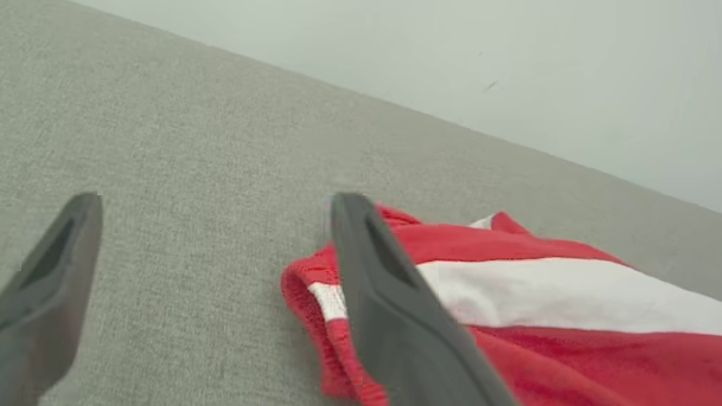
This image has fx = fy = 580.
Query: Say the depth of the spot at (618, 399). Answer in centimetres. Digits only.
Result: 25.1
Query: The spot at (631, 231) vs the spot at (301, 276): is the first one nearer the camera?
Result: nope
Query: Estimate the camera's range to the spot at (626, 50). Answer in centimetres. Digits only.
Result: 71.7
